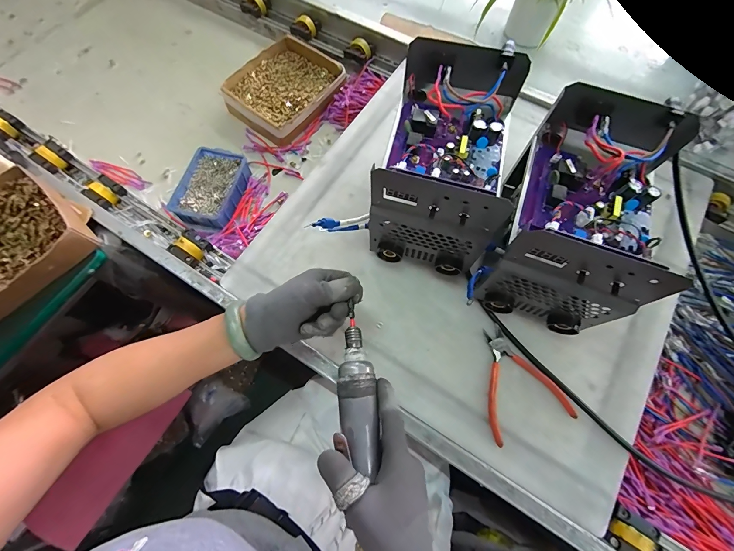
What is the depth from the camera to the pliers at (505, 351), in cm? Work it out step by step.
Edge pixels: (485, 333), (577, 417)
True size across the line of sight ≈ 16.8 cm
Size in the image = √((577 - 485)² + (417 - 333)²) = 125 px
Focal length ≈ 320 px
Depth = focal length × true size / size in the image = 320 × 16.8 / 125 = 43.0 cm
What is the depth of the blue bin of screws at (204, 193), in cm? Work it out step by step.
Edge pixels: (230, 152), (189, 225)
True size across the line of sight ≈ 15.9 cm
Size in the image = √((230 - 189)² + (225 - 152)²) = 84 px
Depth = focal length × true size / size in the image = 320 × 15.9 / 84 = 60.6 cm
